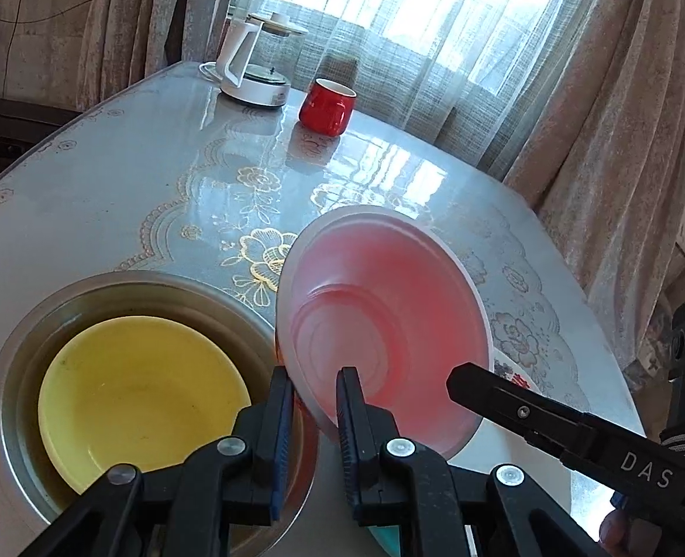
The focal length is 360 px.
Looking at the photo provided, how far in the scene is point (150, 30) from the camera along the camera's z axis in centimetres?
70.8

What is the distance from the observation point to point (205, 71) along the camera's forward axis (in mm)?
631

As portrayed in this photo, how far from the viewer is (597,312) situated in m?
1.10

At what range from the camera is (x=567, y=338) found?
18.92 inches

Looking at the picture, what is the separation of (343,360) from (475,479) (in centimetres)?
11.1

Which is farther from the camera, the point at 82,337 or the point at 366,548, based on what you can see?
the point at 366,548

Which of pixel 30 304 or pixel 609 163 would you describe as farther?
pixel 609 163

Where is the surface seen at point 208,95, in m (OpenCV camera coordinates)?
(-0.239, -0.338, 0.564)

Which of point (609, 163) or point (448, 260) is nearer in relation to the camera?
point (448, 260)

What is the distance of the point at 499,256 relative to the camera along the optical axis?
0.56 meters

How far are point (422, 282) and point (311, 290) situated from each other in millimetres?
60

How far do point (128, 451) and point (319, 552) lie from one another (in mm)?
129

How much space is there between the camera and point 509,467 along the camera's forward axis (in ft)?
0.23

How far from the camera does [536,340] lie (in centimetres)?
43.5

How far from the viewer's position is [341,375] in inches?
4.54

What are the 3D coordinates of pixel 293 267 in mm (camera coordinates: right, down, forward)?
(-18, -4, 132)

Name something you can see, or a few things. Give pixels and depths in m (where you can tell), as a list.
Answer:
- round steel basin (18, 341): 0.130 m
- yellow bowl (140, 389): 0.188 m
- translucent pink bowl (386, 306): 0.192 m
- red mug (326, 105): 0.562 m
- white-based glass kettle (252, 67)

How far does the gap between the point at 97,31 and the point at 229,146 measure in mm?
925
